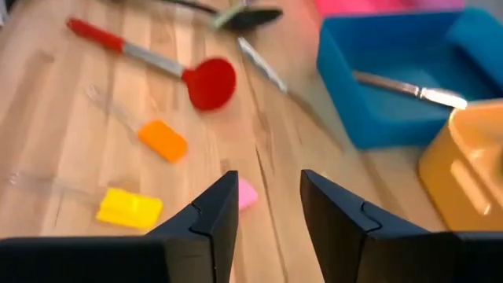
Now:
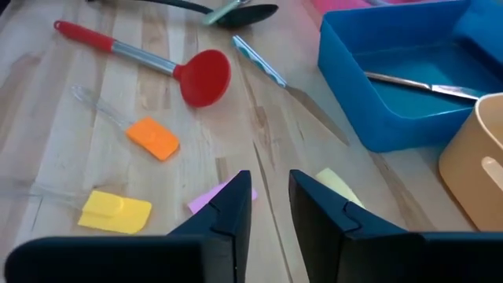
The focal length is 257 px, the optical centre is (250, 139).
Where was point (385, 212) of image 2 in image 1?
hidden
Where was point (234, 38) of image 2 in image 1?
[240, 40]
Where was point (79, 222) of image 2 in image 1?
[97, 217]
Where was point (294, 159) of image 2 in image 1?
[292, 162]
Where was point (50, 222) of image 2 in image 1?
[72, 216]
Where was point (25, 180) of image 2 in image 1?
[46, 175]
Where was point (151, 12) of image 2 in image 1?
[159, 10]
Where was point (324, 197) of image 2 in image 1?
on the gripper
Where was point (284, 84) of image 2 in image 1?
[285, 89]
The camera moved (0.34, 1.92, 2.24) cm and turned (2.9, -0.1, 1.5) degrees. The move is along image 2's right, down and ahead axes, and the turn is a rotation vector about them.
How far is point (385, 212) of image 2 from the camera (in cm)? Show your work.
Match in image 1: hidden, so can't triangulate
Estimated depth: about 23.7 cm
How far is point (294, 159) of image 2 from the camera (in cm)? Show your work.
Match in image 1: (292, 162)
Lens distortion: small
Without the rotation = (292, 162) rotated by (-2.9, 0.1, -1.5) degrees = (293, 174)
Shift in y = 174 - 159 = 15 px
Pixels from centre = 174 - 139 = 35 px
Depth = (focal length * move down - pixels from centre * move ahead) / shift = (257 * 1.92 - 35 * 2.24) / 15 = (493.44 - 78.4) / 15 = 415.04 / 15 = 27.7 cm
